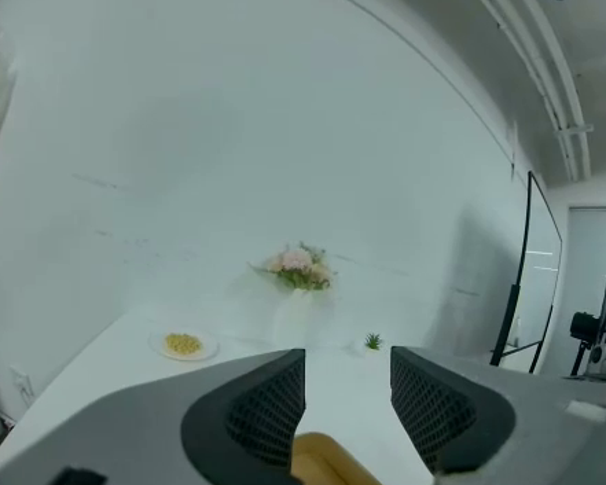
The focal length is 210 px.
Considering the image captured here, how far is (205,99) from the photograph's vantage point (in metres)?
0.516

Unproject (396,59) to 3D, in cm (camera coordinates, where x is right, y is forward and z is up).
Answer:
(37.7, 70.0, 84.8)

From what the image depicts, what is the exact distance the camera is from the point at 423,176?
76.1cm

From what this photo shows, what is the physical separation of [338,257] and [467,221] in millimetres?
806

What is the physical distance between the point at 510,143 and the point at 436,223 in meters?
1.393

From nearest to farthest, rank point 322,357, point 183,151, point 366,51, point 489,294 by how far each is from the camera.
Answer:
1. point 183,151
2. point 322,357
3. point 366,51
4. point 489,294

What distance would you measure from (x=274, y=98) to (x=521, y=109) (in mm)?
2737

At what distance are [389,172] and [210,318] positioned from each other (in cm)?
75.2

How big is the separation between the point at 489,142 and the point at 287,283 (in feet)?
5.150

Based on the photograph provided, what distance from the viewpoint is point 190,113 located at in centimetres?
50.9

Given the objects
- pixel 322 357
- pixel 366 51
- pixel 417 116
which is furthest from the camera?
pixel 417 116

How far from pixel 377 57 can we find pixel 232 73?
0.600m

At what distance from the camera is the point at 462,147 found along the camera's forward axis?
2.796ft

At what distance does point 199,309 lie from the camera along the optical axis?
0.543 meters

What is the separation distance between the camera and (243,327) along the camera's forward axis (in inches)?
22.72

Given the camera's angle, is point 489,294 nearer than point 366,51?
No

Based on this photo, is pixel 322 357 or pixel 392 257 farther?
pixel 392 257

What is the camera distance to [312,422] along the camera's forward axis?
1.039ft

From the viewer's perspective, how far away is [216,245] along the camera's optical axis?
551mm

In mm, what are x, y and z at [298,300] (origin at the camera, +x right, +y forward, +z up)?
(-13, 511, -143)

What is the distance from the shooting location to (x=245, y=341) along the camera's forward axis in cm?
57.7

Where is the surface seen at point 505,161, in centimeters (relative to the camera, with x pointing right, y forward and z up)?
(150.0, 105.3, 64.7)

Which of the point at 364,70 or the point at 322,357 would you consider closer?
the point at 322,357
